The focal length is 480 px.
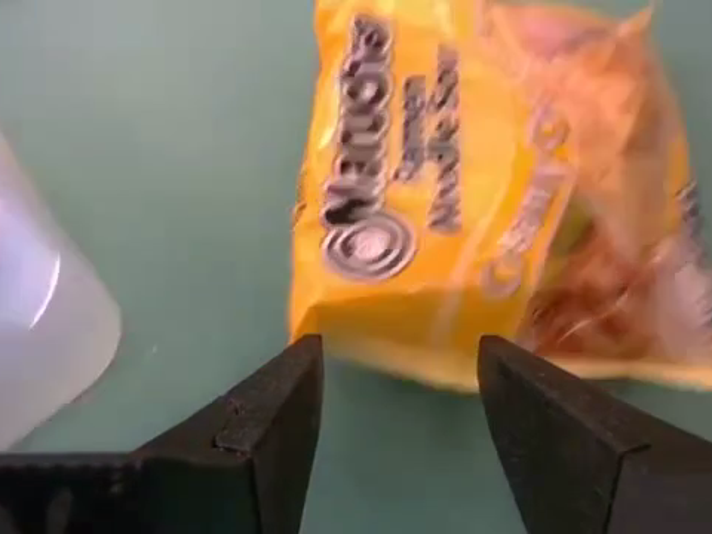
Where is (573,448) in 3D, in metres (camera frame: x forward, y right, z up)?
(0.067, 0.031, -0.026)

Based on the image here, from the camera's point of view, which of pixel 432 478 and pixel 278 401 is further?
pixel 432 478

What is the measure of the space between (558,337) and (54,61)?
0.732 ft

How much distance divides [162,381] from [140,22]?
0.523ft

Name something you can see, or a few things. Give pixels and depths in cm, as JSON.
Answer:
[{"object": "packet", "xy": [503, 195], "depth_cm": 10.8}]

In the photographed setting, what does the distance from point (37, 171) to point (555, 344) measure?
18.6 centimetres

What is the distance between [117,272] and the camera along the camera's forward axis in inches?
6.25

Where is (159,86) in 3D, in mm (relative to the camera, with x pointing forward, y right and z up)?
(193, -79, 72)

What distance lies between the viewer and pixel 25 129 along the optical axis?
0.617 ft

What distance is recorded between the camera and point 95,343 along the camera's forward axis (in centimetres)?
14.3

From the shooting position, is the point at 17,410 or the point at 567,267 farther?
the point at 17,410

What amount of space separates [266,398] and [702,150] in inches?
6.68

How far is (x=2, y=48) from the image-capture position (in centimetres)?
20.9

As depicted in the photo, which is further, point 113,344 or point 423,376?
point 113,344

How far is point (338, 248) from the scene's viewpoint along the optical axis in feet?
0.347

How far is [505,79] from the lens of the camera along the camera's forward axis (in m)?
0.121

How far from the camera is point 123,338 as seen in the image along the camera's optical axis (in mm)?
149

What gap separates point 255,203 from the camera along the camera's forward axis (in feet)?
0.544
